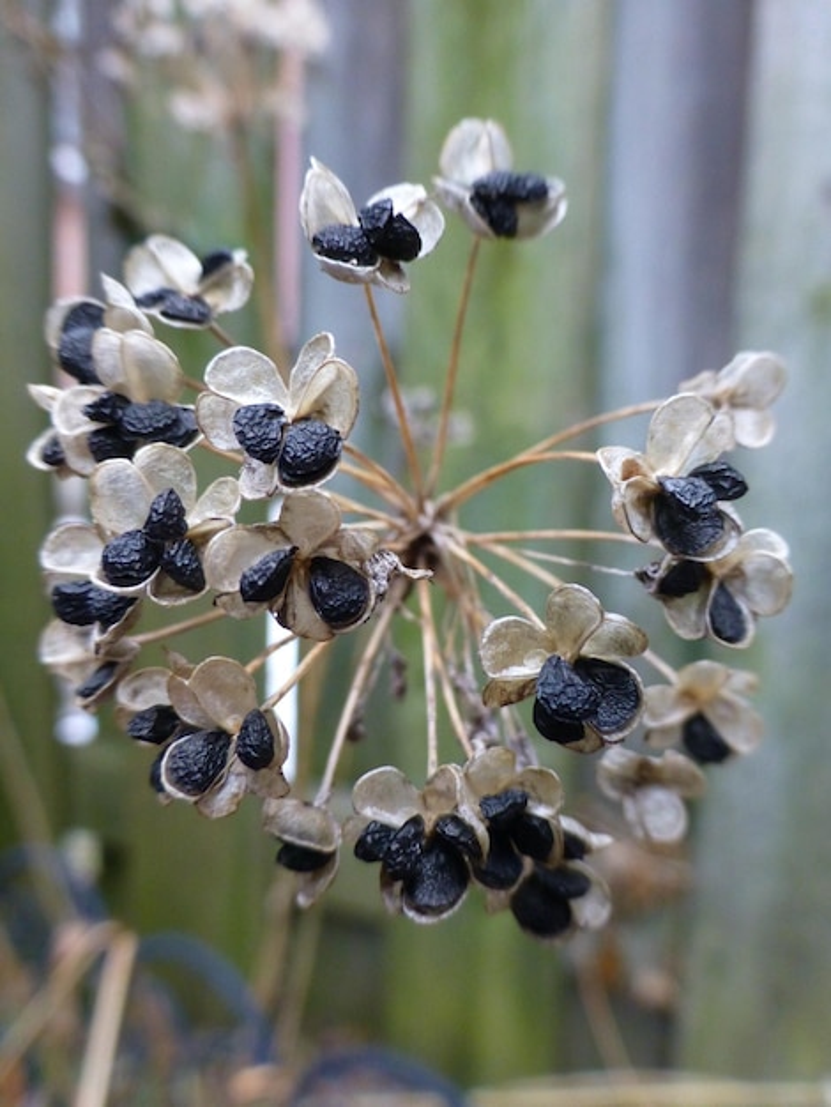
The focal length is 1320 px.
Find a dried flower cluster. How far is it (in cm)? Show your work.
Location: (391, 572)
Endpoints: (52, 331), (702, 784)
Size in the image = √((702 - 52)² + (784 - 331)²) = 792 px
Actual size ≈ 3.8 cm
Distance = focal length · actual size / size in the image = 1320 · 3.8 / 792 = 6.3 cm
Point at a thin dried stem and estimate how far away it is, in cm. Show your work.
Location: (453, 370)
Endpoints: (430, 494), (474, 236)
Size in the image = √((474 - 430)² + (494 - 236)²) = 262 px
Actual size ≈ 1.5 cm
Distance = focal length · actual size / size in the image = 1320 · 1.5 / 262 = 7.6 cm
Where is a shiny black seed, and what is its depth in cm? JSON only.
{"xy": [89, 603], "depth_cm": 6.4}
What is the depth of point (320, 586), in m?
0.059
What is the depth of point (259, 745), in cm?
6.0
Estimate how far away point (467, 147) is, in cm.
7.1
